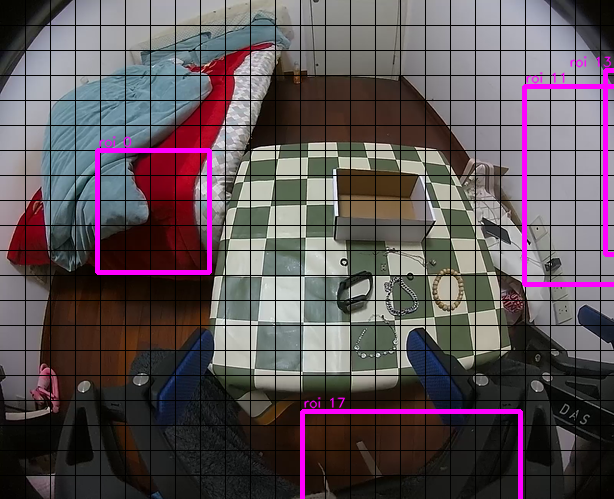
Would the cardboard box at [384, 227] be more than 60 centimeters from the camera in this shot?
Nope

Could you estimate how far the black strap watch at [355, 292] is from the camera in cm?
38.4 centimeters

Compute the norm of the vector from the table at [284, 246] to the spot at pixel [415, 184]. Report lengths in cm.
29.5 centimeters

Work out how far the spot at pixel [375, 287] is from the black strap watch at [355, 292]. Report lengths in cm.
3.7 centimeters

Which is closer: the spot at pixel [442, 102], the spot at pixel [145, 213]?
The spot at pixel [145, 213]

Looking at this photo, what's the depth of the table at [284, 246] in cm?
43.2 centimeters

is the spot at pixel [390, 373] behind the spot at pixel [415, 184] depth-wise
Nope

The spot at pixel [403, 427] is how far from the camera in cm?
60.3 centimeters

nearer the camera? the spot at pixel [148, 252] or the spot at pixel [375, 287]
The spot at pixel [375, 287]

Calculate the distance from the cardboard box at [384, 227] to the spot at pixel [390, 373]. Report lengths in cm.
24.1 centimeters

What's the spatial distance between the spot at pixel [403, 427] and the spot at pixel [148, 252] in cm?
98.8 centimeters

